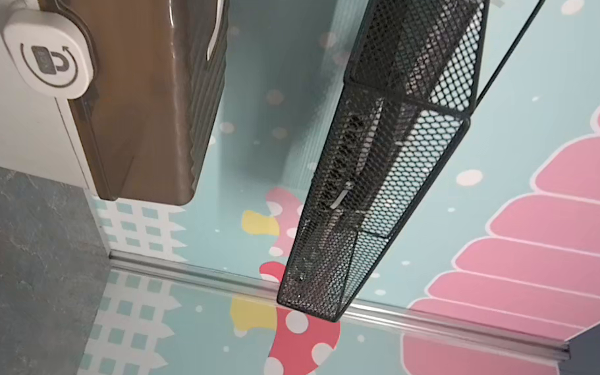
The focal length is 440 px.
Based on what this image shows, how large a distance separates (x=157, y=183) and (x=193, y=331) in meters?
0.588

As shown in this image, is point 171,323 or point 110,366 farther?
point 171,323

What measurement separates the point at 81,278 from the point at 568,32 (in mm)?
703

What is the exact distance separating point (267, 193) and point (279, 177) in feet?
0.143

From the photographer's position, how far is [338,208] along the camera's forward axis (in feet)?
1.346

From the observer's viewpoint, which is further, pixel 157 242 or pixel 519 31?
pixel 157 242

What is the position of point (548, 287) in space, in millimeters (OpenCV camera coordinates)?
(410, 168, 855)

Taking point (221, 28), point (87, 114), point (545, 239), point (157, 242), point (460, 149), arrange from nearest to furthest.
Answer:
1. point (87, 114)
2. point (221, 28)
3. point (460, 149)
4. point (545, 239)
5. point (157, 242)

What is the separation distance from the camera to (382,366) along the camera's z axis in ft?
2.999

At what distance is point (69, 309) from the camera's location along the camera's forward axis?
652mm

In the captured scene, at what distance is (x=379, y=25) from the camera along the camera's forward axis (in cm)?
35.4

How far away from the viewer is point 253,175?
67.6cm

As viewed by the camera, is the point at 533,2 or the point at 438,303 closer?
the point at 533,2

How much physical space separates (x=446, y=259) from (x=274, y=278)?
316 mm

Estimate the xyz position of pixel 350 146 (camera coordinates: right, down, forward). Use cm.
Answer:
(3.3, -2.7, 35.5)

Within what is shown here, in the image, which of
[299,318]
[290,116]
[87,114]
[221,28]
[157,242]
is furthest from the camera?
[299,318]

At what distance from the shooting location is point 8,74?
0.276 meters

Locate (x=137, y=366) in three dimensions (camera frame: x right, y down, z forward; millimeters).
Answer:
(-320, 332, 801)

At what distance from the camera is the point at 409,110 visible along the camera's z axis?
317mm

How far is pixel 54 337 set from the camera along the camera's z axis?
0.604 m

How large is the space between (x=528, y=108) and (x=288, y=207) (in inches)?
12.90

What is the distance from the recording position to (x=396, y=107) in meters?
0.319

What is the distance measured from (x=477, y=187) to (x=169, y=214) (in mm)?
477
